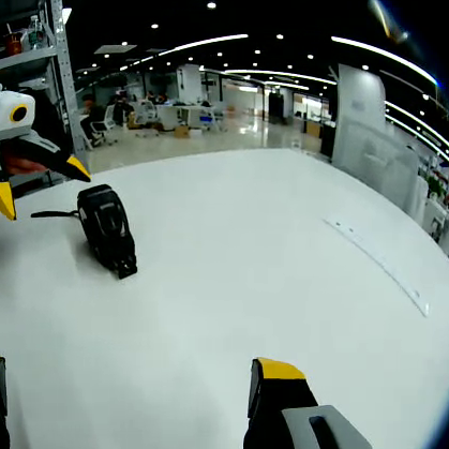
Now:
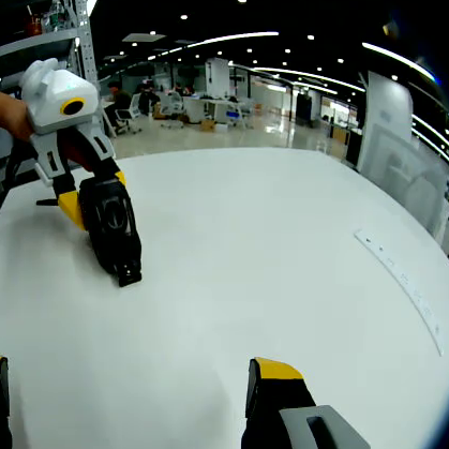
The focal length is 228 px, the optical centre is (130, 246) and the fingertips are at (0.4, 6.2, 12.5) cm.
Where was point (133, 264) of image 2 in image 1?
[129, 259]
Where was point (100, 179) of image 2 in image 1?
[95, 189]
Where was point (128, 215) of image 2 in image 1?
[122, 218]
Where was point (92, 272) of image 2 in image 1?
[93, 270]
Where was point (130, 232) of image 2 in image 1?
[124, 232]
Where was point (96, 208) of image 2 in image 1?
[96, 213]
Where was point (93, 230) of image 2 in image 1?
[92, 234]
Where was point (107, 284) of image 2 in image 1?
[107, 278]
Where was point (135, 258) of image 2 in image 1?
[130, 254]
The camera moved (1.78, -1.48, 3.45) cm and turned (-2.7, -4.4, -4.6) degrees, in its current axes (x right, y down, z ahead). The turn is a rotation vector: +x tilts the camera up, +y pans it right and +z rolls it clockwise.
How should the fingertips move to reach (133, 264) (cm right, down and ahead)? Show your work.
Match in image 1: (129, 259)
Lens distortion: small
With the camera's turn undone = (129, 259) rotated by (2.7, 4.4, 4.6) degrees = (146, 249)
Disparity in y = 249 - 264 = -15 px
Pixels from centre = 249 - 246 = 3 px
Depth = (focal length * move down - pixels from centre * move ahead) / disparity = (228 * (-1.48) - 3 * 3.45) / (-15) = (-337.44 - 10.35) / (-15) = -347.79 / (-15) = 23.2 cm
Right of the camera = (x - centre x) * depth / focal length = (133 - 130) * 23.2 / 228 = 0.3 cm
Down from the camera = (y - centre y) * depth / focal length = (264 - 246) * 23.2 / 228 = 1.8 cm
Offset = (right, down, depth) - fingertips = (0.3, 1.8, 23.2) - (0.4, 6.2, 12.5) = (-0.1, -4.4, 10.7) cm
Between the fingers? no
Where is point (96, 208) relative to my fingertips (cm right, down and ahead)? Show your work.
Match in image 1: (96, 213)
Lens distortion: small
With the camera's turn undone = (96, 213) rotated by (2.7, 4.4, 4.6) degrees = (117, 200)
Disparity in x = 117 - 96 = 21 px
Pixels from centre = 117 - 130 = -13 px
Depth = (focal length * move right - pixels from centre * move ahead) / disparity = (228 * 1.78 - (-13) * 3.45) / 21 = (405.84 - (-44.85)) / 21 = 450.69 / 21 = 21.5 cm
Right of the camera = (x - centre x) * depth / focal length = (96 - 130) * 21.5 / 228 = -3.2 cm
Down from the camera = (y - centre y) * depth / focal length = (208 - 246) * 21.5 / 228 = -3.6 cm
Offset = (right, down, depth) - fingertips = (-3.2, -3.6, 21.5) - (0.4, 6.2, 12.5) = (-3.6, -9.8, 9.0) cm
Between the fingers? no
